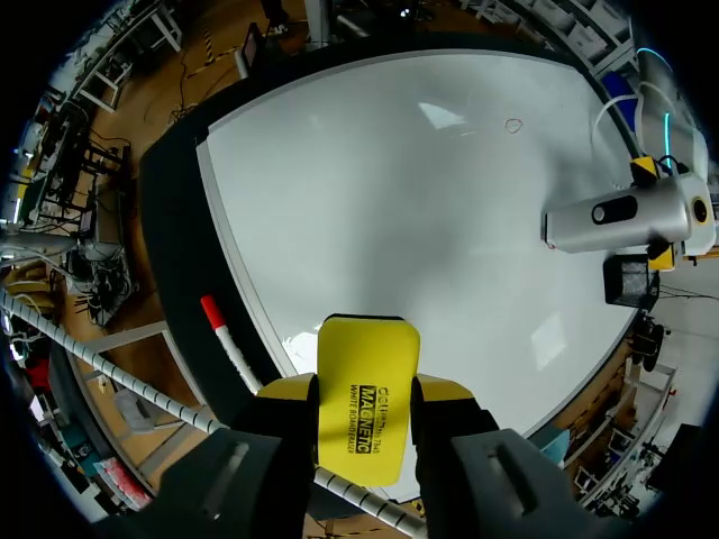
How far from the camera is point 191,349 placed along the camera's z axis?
0.724ft

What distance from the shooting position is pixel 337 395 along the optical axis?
0.099 m

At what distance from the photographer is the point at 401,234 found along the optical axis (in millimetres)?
223

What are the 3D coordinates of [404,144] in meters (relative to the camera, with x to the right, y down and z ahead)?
(0.042, -0.139, 0.222)

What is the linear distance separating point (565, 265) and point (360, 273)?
270mm

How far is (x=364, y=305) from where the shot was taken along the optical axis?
0.223 m

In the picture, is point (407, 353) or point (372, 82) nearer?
point (407, 353)

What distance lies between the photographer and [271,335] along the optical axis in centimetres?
22.0

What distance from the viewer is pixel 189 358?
22.1cm

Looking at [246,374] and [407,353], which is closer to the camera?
[407,353]

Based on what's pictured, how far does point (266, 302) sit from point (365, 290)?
0.324ft

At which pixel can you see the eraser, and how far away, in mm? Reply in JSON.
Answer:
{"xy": [365, 372], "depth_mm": 100}

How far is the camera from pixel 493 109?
224 mm

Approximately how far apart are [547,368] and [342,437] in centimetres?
29.6

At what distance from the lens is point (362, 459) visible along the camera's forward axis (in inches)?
3.57

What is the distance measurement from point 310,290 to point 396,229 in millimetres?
100

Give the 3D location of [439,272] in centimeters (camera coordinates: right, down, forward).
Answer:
(7.3, -0.3, 22.4)
